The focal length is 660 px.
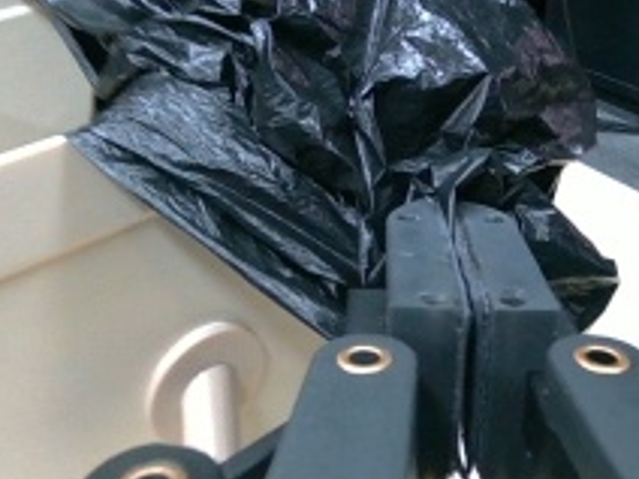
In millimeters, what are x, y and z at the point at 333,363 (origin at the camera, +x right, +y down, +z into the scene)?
(2, 13, 72)

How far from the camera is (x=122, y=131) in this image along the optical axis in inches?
5.38

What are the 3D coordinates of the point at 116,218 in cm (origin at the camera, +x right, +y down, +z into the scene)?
(-4.4, -0.5, 14.7)

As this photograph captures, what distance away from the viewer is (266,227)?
0.132m

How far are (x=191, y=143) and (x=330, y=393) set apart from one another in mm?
85

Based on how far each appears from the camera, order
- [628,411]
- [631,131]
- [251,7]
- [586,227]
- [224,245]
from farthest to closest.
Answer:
[631,131]
[586,227]
[251,7]
[224,245]
[628,411]

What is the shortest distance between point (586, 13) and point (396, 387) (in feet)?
6.160

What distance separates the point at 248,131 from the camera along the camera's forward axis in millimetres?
146

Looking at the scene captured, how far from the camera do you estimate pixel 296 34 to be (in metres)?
0.149

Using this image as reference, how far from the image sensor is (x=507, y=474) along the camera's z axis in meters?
0.084

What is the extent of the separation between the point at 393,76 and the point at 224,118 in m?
0.039

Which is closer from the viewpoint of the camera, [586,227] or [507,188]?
[507,188]

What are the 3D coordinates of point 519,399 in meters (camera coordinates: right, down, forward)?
(0.025, 0.020, 0.081)

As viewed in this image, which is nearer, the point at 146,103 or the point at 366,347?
the point at 366,347

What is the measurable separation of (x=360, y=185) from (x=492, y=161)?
28 millimetres

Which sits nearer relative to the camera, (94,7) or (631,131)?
(94,7)

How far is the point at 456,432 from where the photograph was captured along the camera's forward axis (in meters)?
0.084

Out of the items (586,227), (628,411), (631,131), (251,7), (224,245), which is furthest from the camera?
(631,131)

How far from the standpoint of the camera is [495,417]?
0.082m

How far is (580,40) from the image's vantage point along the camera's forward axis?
173.6 cm

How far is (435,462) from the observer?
0.084m

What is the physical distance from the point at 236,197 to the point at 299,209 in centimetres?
1.3
